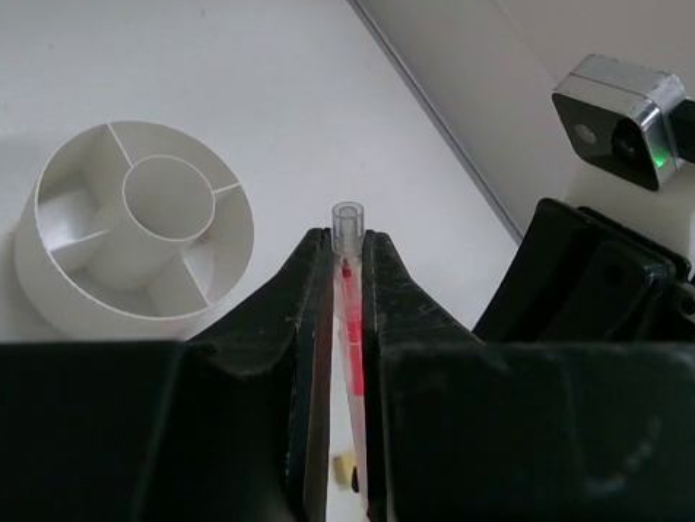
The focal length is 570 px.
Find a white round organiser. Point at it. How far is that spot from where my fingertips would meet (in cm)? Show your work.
Where the fingertips would meet: pixel (352, 241), depth ≈ 14.9 cm
White round organiser: pixel (135, 230), depth ≈ 34.8 cm
Ahead = object depth − fingertip depth = 34.8 − 14.9 = 19.9 cm
Right of the fingertips ≈ -14.1 cm
Down from the fingertips ≈ 1.5 cm
Distance = √(ahead² + right² + down²) = √(19.9² + (-14.1)² + 1.5²) = 24.4 cm
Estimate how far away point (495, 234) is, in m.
0.790
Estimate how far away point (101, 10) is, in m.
0.550
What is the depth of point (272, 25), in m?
0.702
